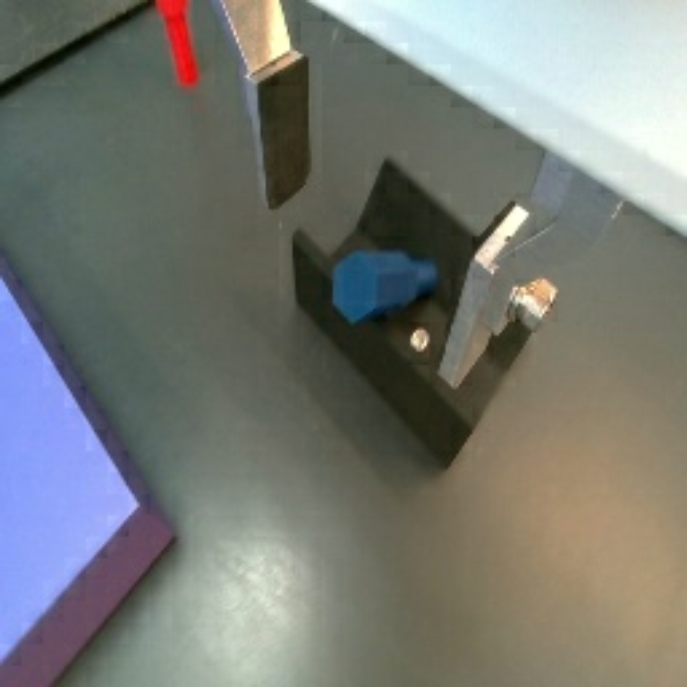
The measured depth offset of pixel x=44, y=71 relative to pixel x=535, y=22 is 28.3 cm.
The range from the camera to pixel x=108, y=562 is 17.3 cm.
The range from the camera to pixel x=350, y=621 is 20.5 cm.
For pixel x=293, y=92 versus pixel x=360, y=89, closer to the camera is pixel x=293, y=92.
